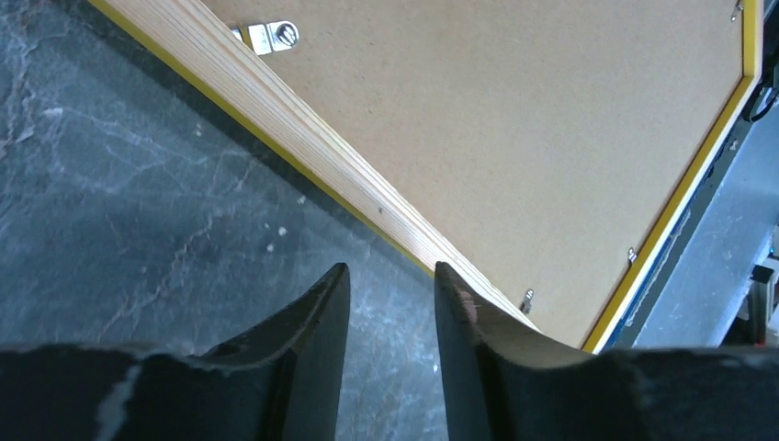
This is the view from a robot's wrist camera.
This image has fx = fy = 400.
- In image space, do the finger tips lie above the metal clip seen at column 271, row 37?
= no
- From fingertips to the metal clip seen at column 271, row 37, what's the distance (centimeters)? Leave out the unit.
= 8.7
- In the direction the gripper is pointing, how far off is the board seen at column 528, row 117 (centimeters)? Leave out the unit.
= 8.8
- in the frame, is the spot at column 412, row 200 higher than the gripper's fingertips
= yes
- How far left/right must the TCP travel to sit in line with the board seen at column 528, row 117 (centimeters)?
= 7.0 right
